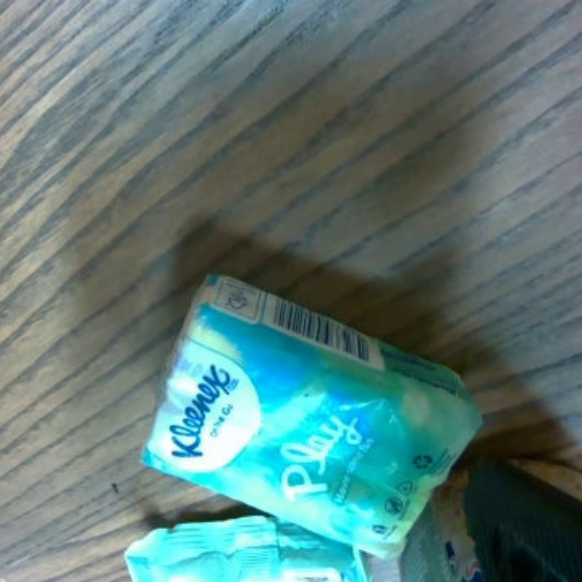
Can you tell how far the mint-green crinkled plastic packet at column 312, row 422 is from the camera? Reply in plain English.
The mint-green crinkled plastic packet at column 312, row 422 is at a depth of 5.0 inches.

